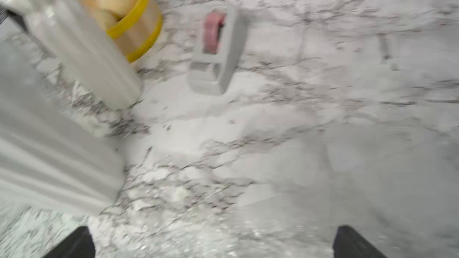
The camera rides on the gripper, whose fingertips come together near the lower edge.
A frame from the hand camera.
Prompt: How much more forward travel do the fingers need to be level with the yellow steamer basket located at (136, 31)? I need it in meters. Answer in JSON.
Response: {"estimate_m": 0.33}

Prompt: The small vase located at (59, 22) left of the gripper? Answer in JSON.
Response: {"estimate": true}

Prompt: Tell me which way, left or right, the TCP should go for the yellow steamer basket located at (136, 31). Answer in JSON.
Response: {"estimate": "left"}

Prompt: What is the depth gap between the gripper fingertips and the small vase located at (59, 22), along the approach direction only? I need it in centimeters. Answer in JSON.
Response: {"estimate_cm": 19}

